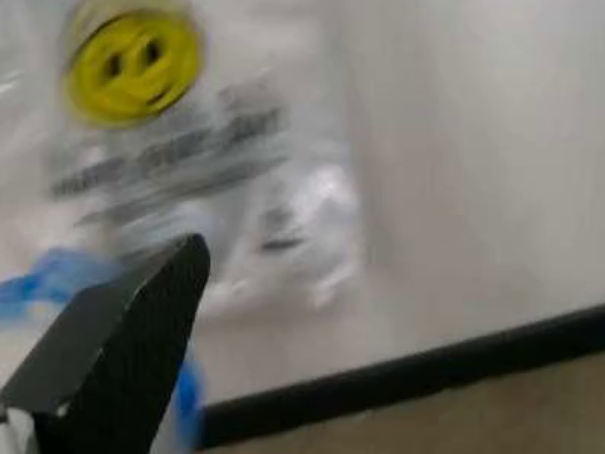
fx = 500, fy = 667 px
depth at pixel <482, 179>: 468 millimetres
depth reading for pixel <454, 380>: 564 millimetres
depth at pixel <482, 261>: 505 millimetres
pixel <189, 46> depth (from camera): 393 millimetres
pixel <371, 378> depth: 571 millimetres
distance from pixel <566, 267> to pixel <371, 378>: 238 millimetres
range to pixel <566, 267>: 504 millimetres
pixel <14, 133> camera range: 444 millimetres
